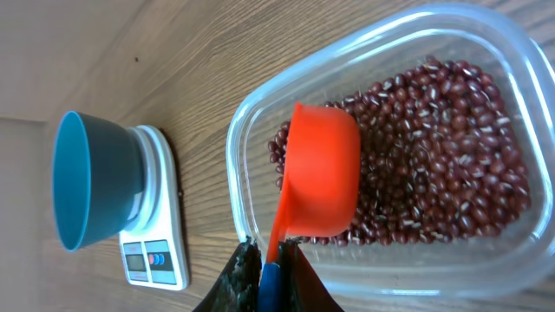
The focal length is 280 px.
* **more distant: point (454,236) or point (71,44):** Point (71,44)
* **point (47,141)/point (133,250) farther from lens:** Point (47,141)
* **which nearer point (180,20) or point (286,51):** Point (286,51)
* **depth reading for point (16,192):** 87.6 cm
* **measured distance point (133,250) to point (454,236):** 40.5 cm
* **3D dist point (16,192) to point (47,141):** 18.2 cm
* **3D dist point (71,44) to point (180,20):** 31.6 cm
